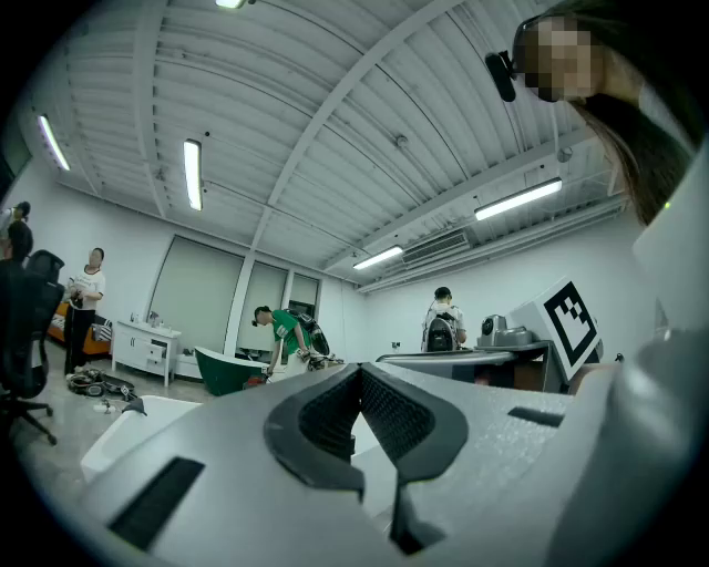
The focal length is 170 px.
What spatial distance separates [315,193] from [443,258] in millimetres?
2562

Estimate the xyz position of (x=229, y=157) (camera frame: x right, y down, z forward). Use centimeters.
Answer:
(-153.6, -152.2, 146.1)

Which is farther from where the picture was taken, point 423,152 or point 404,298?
point 404,298

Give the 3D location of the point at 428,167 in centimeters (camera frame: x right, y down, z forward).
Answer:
(84.9, -134.9, 164.7)

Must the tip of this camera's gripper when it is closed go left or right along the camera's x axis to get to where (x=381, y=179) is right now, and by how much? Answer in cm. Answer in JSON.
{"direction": "right", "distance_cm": 31.5}

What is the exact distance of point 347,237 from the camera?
311.5 centimetres

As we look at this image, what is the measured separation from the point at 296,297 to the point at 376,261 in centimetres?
210.2

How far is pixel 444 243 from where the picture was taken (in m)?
2.698

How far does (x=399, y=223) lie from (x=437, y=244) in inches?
34.06

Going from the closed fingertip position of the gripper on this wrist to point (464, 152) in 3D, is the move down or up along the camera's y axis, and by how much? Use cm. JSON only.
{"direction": "up", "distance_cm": 149.0}

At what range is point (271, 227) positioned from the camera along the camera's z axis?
2.831m

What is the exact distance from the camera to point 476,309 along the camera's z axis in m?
2.724

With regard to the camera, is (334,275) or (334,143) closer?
(334,143)

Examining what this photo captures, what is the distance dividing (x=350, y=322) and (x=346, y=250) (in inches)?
81.31

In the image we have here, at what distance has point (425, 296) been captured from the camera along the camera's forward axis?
141.30 inches

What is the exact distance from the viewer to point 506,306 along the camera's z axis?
233.2 cm

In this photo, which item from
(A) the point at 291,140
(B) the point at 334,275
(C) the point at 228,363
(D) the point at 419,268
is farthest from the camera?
(B) the point at 334,275

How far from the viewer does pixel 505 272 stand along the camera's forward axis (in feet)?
8.028

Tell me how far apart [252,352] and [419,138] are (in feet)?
14.355

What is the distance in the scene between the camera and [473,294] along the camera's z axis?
2.835 meters

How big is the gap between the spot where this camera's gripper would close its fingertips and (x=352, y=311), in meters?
4.602

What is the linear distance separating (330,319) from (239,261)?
2.528 m

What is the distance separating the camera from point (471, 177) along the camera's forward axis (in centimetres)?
163.5

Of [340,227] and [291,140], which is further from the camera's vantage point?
[340,227]

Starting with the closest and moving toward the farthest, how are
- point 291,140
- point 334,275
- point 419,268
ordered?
point 291,140
point 419,268
point 334,275

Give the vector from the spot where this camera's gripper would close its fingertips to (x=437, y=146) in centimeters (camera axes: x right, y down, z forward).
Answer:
(85.5, -150.0, 127.4)

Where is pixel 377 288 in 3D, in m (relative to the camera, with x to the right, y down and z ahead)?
(0.572, 0.168, 4.442)
